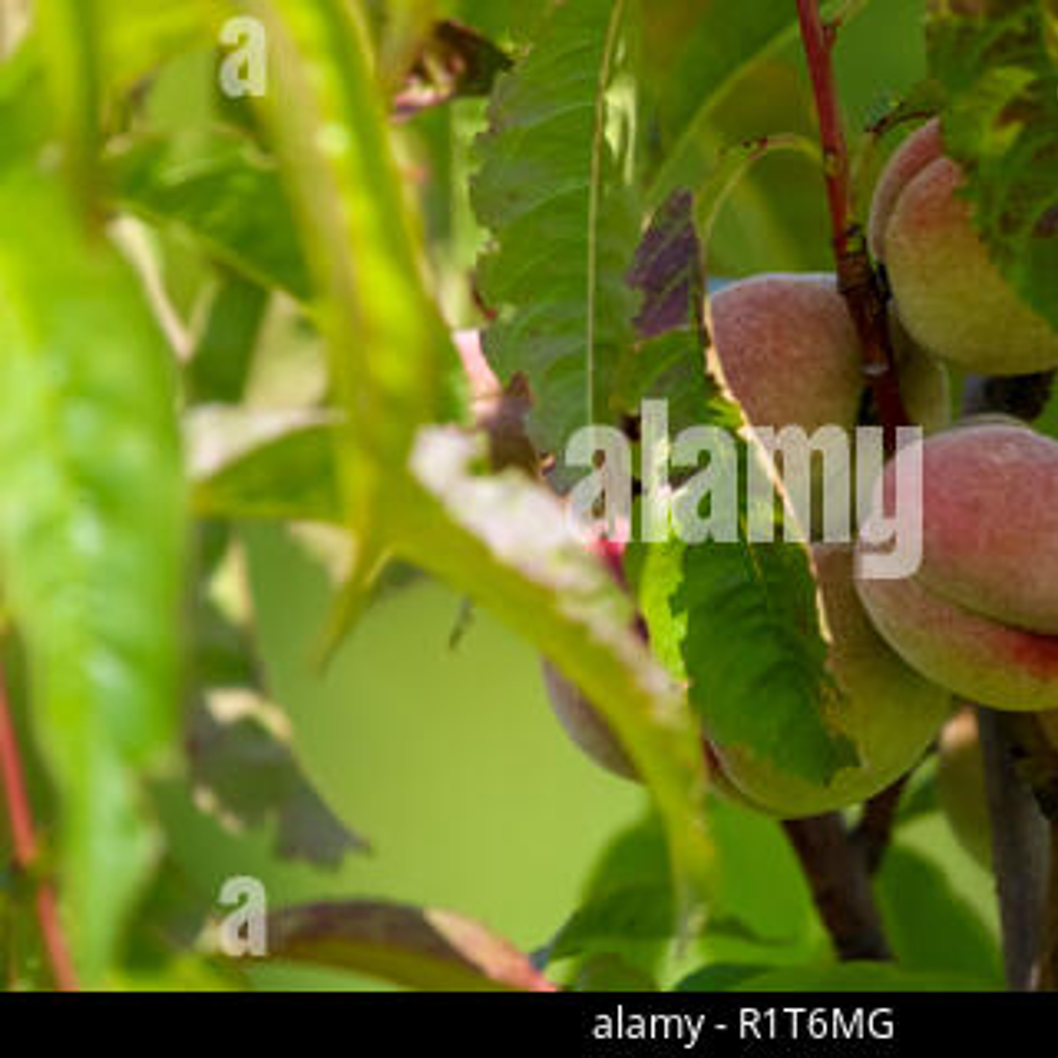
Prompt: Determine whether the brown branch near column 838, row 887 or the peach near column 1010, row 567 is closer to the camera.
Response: peach

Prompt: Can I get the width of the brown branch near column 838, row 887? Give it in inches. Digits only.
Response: 0.6

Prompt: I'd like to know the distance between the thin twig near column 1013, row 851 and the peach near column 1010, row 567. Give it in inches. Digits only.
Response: 5.3

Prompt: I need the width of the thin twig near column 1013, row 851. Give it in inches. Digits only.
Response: 0.5

